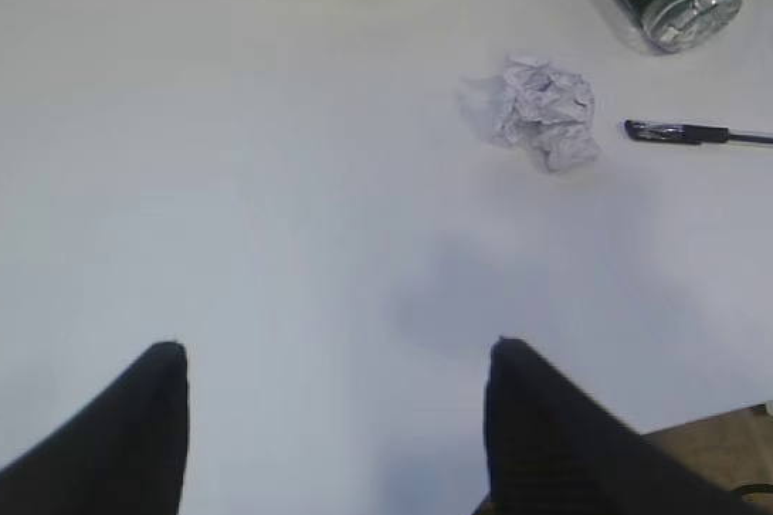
[request] Looking at the image, how far left or right of the fingertips is the waste paper at (545, 115) in inches? Tell me briefly.
[reply] Around 5.4 in to the right.
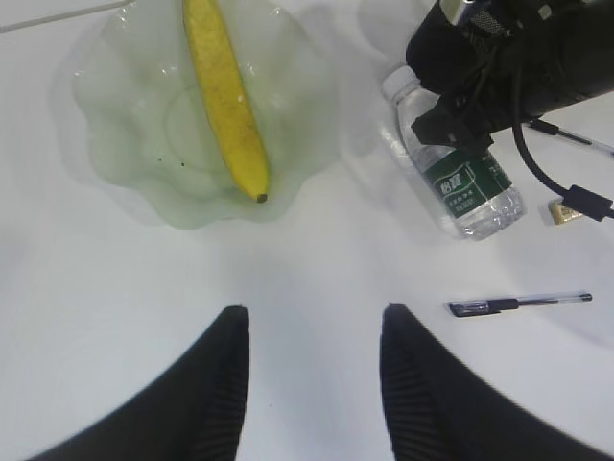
[request] Looking at the image, how far left or right of the fingertips is the bottle in inches? Tell me briefly.
[reply] Around 5.3 in to the right.
